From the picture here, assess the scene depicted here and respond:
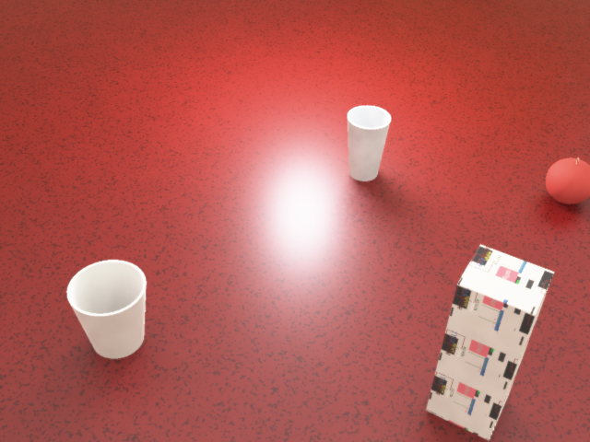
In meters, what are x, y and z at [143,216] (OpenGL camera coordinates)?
(-0.233, 0.006, -1.064)

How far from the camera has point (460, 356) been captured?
0.727 meters

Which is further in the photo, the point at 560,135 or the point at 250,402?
the point at 560,135

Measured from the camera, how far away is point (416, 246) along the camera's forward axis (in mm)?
1025

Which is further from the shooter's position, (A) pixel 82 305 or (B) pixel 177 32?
(B) pixel 177 32

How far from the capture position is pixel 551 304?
3.091 feet

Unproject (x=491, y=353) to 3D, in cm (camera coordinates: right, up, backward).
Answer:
(19.9, -13.4, -70.0)

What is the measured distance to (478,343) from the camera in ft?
2.304

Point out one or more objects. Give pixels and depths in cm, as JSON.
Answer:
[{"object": "box", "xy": [486, 339], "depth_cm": 69.3}]

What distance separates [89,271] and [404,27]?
3.381ft

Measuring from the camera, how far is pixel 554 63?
147.2 cm

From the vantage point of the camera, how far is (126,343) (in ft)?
2.759

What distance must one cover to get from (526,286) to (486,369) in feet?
0.347

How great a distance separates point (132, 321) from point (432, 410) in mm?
367

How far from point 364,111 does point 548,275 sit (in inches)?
20.21

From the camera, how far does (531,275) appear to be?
681mm

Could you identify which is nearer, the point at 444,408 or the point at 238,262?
the point at 444,408

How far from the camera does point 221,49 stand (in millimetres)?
1489
